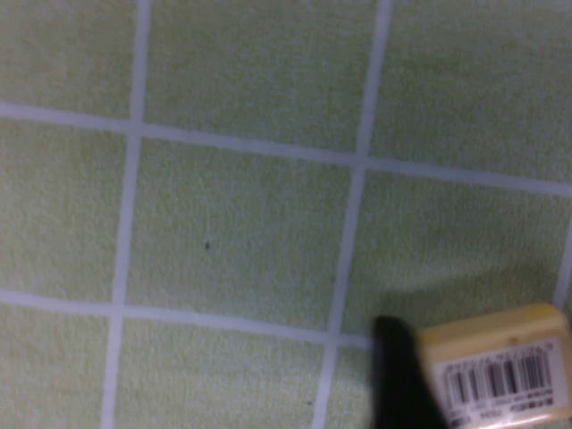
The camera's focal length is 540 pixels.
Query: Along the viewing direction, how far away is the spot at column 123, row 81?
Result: Around 13 centimetres.
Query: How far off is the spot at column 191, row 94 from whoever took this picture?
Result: About 13 centimetres.
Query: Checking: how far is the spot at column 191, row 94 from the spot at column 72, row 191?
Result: They're about 4 centimetres apart.
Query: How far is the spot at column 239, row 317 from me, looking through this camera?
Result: The depth is 13 centimetres.
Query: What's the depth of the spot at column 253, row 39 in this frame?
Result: That's 12 centimetres.
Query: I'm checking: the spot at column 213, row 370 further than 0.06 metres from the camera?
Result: Yes.
